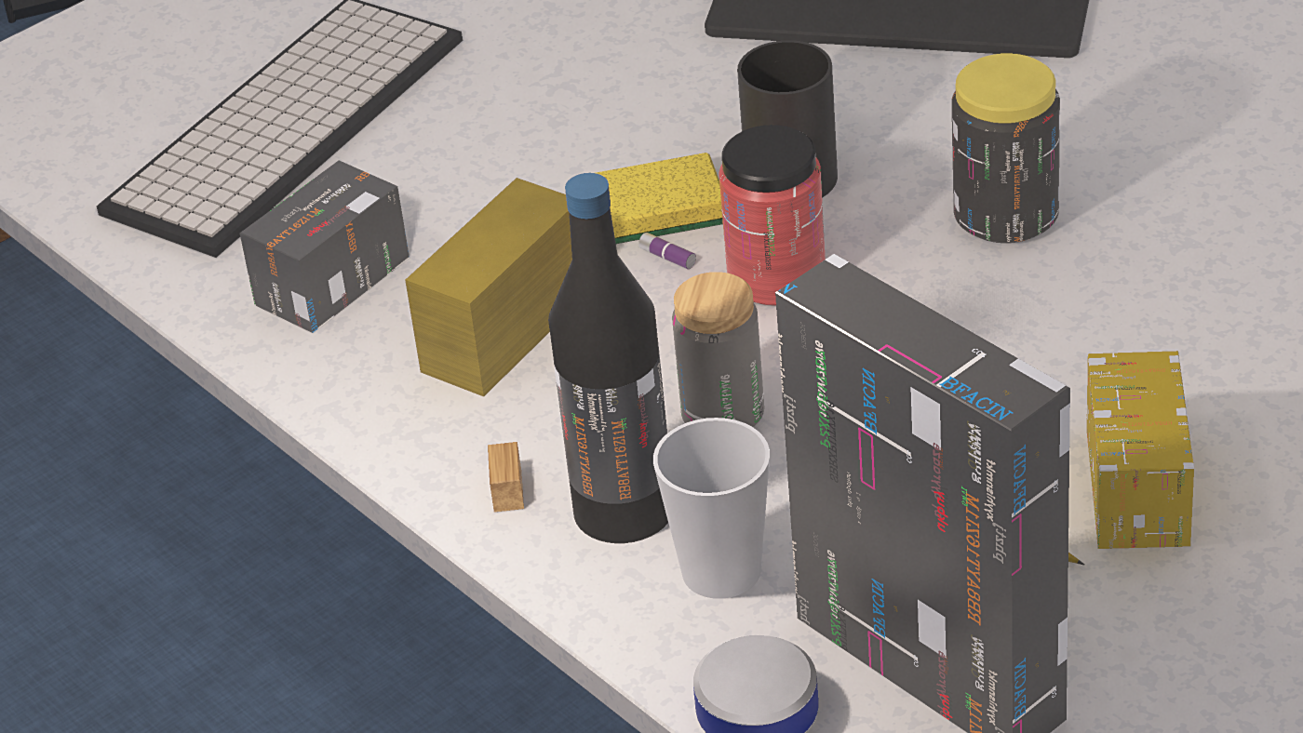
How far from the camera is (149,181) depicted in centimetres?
263.3

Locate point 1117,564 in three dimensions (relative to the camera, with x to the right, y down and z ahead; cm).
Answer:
(33.5, 14.2, 220.7)

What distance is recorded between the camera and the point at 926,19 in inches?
107.77

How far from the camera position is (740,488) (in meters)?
2.134

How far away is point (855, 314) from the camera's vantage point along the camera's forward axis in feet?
6.473

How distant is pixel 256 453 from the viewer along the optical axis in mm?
3365

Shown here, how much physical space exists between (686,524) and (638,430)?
0.083 metres

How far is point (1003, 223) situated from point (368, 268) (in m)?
0.518

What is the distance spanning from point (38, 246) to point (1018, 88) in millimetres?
844

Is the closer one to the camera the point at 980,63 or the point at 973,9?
the point at 980,63

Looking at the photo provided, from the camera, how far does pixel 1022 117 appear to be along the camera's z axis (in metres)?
2.420

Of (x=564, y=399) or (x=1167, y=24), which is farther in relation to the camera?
(x=1167, y=24)

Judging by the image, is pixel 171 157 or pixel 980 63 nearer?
pixel 980 63

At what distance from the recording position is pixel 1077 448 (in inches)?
90.74

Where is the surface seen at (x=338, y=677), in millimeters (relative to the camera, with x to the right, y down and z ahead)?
(-315, 313, 3091)

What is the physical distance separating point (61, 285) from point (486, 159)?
3.696 ft

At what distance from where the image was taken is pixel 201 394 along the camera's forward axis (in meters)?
3.450
